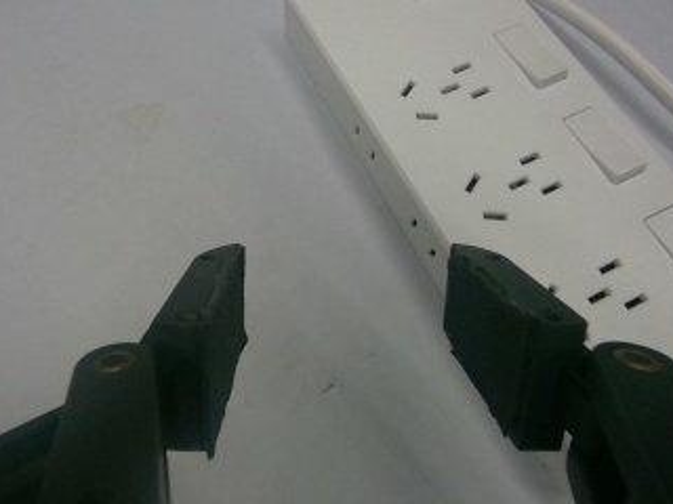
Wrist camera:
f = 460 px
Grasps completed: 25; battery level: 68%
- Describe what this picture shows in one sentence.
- Two dark gripper fingers are held open above a pale surface, with a white power strip lying to the right.
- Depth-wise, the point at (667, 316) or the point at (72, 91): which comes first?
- The point at (667, 316)
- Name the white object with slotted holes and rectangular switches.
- A power strip
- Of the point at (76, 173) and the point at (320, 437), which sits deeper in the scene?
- The point at (76, 173)
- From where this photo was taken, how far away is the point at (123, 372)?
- 62 millimeters
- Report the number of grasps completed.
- 25 grasps
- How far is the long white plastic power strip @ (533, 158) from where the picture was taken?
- 165 millimeters
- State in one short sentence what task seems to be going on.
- The gripper may be getting ready to grasp or work with the power strip, though the exact task isn't clear.
